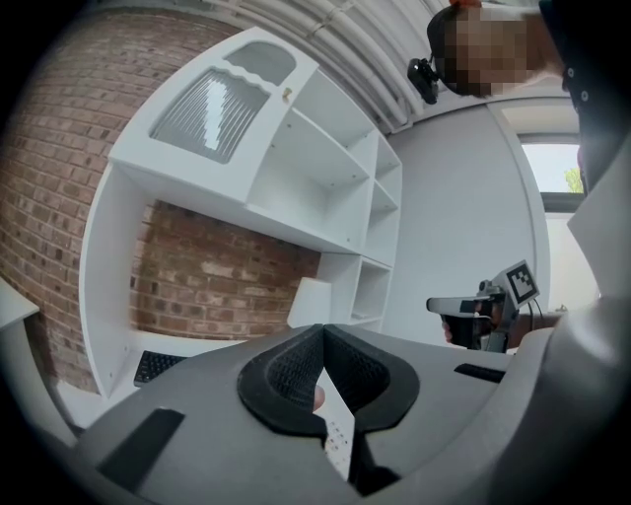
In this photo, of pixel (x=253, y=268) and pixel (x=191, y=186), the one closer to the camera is pixel (x=191, y=186).
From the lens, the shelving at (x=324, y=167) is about 56.6 centimetres away.
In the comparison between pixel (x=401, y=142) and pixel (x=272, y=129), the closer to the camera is pixel (x=272, y=129).
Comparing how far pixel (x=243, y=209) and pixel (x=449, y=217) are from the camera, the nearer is pixel (x=243, y=209).
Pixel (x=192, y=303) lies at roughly 44.2 centimetres from the camera.
